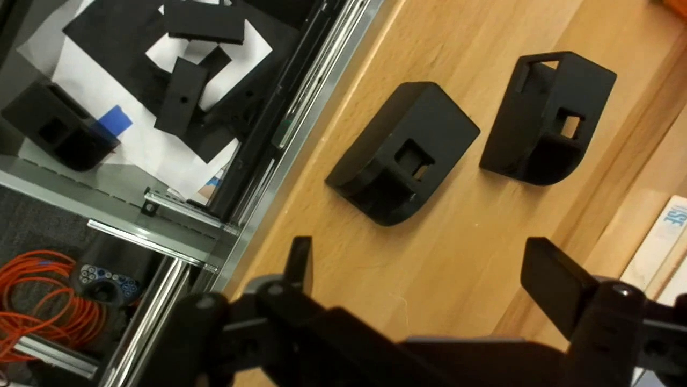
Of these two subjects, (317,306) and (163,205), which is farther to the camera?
(163,205)

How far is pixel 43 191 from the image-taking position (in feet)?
1.223

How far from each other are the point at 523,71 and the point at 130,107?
383 millimetres

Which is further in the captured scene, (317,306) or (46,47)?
(46,47)

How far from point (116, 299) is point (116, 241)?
0.157m

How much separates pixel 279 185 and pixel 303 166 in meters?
0.038

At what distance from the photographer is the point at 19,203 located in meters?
1.026

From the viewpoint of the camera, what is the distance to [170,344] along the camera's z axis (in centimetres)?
9.1

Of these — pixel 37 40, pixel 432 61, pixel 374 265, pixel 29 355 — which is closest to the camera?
pixel 432 61

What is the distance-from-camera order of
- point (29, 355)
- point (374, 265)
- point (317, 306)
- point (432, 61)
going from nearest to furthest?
point (317, 306)
point (432, 61)
point (374, 265)
point (29, 355)

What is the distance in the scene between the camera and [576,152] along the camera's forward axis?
0.259 metres

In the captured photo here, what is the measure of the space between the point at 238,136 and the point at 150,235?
0.458 feet

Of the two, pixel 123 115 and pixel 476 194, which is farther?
pixel 123 115

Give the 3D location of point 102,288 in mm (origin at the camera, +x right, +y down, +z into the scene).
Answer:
(-637, 242, 1034)

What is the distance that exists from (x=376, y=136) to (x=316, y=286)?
0.376 feet

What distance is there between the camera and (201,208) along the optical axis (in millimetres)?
444

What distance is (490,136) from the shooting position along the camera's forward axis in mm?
283

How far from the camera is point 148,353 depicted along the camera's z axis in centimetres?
50.8

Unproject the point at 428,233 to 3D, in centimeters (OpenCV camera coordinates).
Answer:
(6.2, 2.8, 29.2)

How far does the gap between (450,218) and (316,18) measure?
0.847 ft

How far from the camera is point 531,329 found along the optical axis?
350 millimetres

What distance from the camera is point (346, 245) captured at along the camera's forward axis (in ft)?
0.901

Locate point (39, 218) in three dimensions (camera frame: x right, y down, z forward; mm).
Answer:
(-813, 59, 1049)
